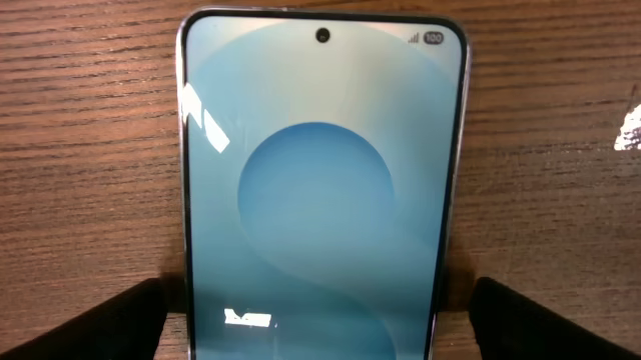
Give me the range from the camera to the point at [539, 302].
A. 200 millimeters
B. 97 millimeters
-> B
Tell me how far into the scene the point at [155, 227] sits, measured from the camera.
A. 93 millimeters
B. 60 millimeters
-> A
Range to the point at [246, 254]?
A. 168 millimeters
B. 89 millimeters
-> B
